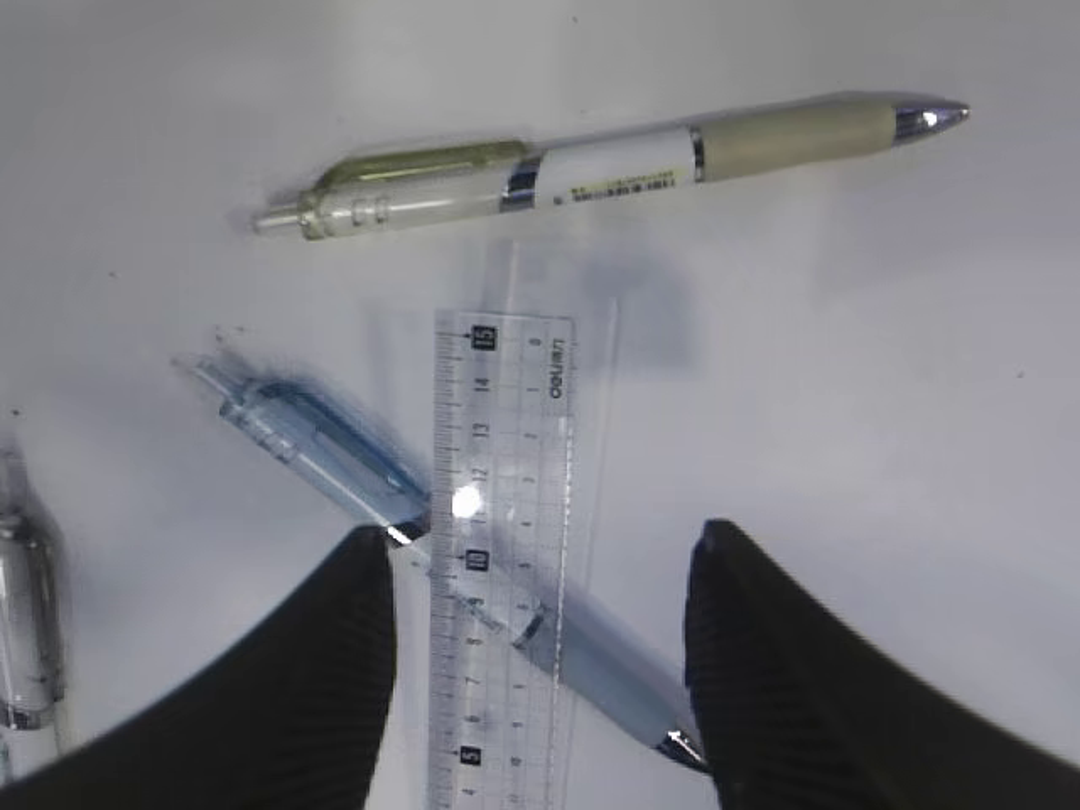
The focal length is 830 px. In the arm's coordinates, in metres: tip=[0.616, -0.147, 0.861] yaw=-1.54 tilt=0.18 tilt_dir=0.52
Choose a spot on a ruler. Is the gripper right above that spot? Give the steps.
Ruler: pixel (503, 367)
Going straight down, the gripper lands at: (550, 425)
Error right in the picture ≈ -0.010 m
Error up in the picture ≈ 0.013 m
Picture right, in the arm's axes = (cos(yaw), sin(yaw)) = (cos(-1.54), sin(-1.54)) = (0.031, -1.000)
Picture up, in the arm's axes = (-sin(yaw), cos(yaw)) = (1.000, 0.031)
Move = error right × picture right + error up × picture up = -0.010 × (0.031, -1.000) + 0.013 × (1.000, 0.031) = (0.013, 0.010) m
Goal = tip + move = (0.616, -0.147) + (0.013, 0.010) = (0.629, -0.137) m
Distance to move = √(0.013² + 0.010²) = 0.016 m
Lined up (within 0.02 m)? 0.016 < 0.02, so yes
